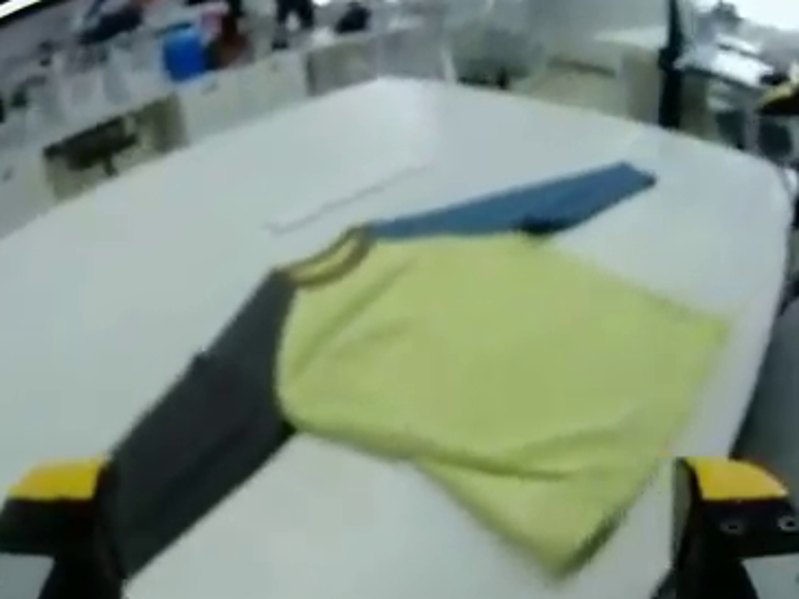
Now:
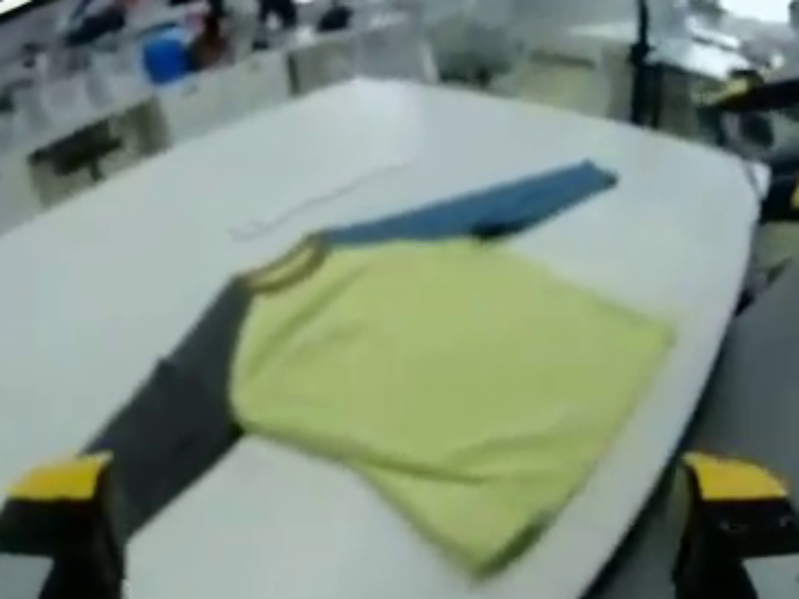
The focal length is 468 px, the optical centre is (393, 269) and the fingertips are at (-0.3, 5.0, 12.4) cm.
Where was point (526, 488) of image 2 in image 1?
[600, 484]
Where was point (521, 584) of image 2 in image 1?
[597, 582]
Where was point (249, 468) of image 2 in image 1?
[302, 466]
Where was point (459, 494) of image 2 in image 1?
[536, 491]
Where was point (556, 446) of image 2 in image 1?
[625, 441]
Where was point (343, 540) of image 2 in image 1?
[411, 542]
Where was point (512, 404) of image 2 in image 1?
[577, 400]
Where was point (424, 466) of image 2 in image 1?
[497, 463]
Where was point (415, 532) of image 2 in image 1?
[487, 529]
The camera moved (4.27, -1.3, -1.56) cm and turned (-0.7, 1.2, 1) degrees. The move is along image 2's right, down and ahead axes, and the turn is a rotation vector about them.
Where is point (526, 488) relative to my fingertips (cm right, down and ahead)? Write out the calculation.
Match in image 1: (600, 484)
Lens distortion: too large to triangulate
Depth ≈ 29.3 cm
Right of the camera ≈ 9.4 cm
Down from the camera ≈ 15.4 cm
Offset = (right, down, depth) - fingertips = (9.4, 15.4, 29.3) - (-0.3, 5.0, 12.4) = (9.7, 10.4, 16.9) cm
Between the fingers? no
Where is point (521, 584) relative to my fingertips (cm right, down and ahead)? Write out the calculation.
Match in image 1: (597, 582)
Lens distortion: too large to triangulate
Depth ≈ 24.0 cm
Right of the camera ≈ 8.2 cm
Down from the camera ≈ 20.1 cm
Offset = (right, down, depth) - fingertips = (8.2, 20.1, 24.0) - (-0.3, 5.0, 12.4) = (8.5, 15.1, 11.6) cm
Between the fingers? no
